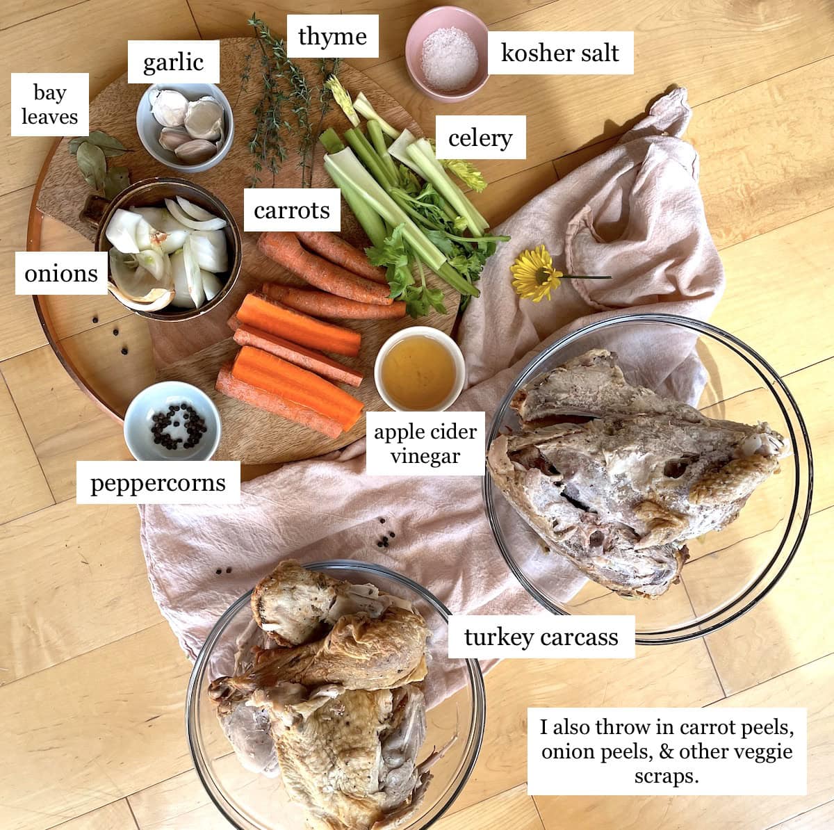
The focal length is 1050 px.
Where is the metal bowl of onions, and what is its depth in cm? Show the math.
Location: (169, 249)
Endpoints: (121, 192), (216, 304)
Size in the image = √((216 − 121)² + (304 − 192)²) = 147 px
Real size ≈ 12.4 cm
Distance from the camera = focal length × real size / size in the image = 1050 × 12.4 / 147 = 88.6 cm
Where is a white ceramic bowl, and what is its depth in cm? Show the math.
Location: (155, 126)
Endpoints: (136, 126), (233, 124)
Size in the image = √((233 − 136)² + (126 − 124)²) = 97 px
Real size ≈ 8.4 cm
Distance from the camera = focal length × real size / size in the image = 1050 × 8.4 / 97 = 90.9 cm
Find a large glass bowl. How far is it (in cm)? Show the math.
Location: (712, 554)
Endpoints: (664, 641), (691, 321)
Size in the image = √((691 − 664)² + (641 − 321)²) = 321 px
Real size ≈ 27.5 cm
Distance from the camera = focal length × real size / size in the image = 1050 × 27.5 / 321 = 90.0 cm
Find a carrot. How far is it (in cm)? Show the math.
Location: (329, 304)
Endpoints: (261, 289), (403, 316)
Size in the image = √((403 − 261)² + (316 − 289)²) = 145 px
Real size ≈ 12.6 cm
Distance from the camera = focal length × real size / size in the image = 1050 × 12.6 / 145 = 91.2 cm
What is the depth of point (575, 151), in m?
0.964
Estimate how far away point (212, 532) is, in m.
0.929
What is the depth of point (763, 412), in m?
0.892
